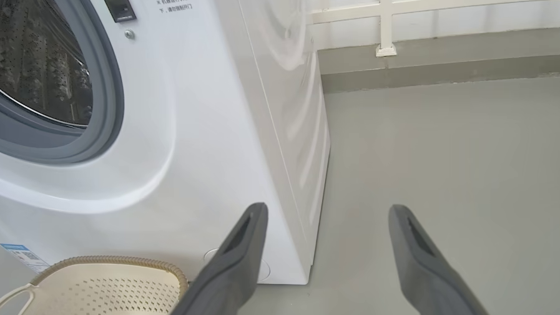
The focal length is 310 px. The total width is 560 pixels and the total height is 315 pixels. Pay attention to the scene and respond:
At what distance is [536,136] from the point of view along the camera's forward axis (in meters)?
0.647

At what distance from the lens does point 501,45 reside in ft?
3.018

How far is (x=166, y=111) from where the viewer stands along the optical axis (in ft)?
1.124

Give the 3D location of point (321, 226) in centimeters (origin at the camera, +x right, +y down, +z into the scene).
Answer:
(8.4, 13.8, 61.1)

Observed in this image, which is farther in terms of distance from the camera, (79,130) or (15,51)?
(15,51)

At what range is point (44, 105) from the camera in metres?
0.616

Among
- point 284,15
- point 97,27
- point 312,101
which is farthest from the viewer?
point 312,101

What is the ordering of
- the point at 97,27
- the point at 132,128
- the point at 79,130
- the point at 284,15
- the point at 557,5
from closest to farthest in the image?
the point at 97,27, the point at 132,128, the point at 284,15, the point at 79,130, the point at 557,5

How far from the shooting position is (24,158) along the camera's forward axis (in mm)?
459

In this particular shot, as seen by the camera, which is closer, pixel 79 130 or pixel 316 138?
pixel 79 130

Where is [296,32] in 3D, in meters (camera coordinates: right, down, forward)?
(0.026, -0.196, 0.481)

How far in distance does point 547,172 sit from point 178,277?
71.5cm

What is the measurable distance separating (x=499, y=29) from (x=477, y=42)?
0.419ft

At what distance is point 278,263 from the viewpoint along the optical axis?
1.549 ft

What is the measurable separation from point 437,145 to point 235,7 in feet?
2.014

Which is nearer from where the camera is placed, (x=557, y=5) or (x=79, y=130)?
(x=79, y=130)

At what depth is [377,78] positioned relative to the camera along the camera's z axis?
37.94 inches

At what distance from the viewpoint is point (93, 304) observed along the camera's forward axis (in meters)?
0.565

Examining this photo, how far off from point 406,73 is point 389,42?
123 mm

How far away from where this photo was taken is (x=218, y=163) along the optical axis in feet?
1.175

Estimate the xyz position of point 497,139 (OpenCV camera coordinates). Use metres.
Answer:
(0.520, -0.044, 0.673)

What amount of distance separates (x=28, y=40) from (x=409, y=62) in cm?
96.5

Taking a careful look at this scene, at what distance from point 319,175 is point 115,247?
37.7 centimetres
